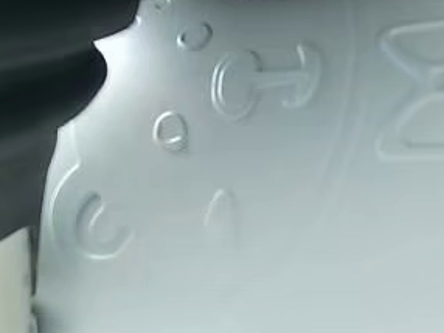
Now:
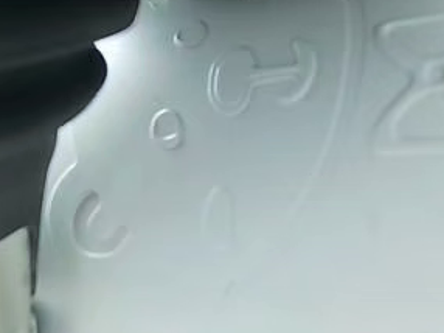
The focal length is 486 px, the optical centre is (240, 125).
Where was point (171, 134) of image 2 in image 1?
moved
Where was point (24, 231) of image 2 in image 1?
on the gripper
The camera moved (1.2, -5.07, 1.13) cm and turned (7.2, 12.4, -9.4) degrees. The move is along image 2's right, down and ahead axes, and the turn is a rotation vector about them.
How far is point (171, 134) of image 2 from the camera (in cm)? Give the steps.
Match in image 1: it moved, so can't triangulate
Depth by eye ≈ 8.3 cm
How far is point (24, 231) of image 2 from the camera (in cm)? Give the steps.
Match in image 1: it moves with the camera, so can't triangulate
Depth by eye ≈ 7.2 cm
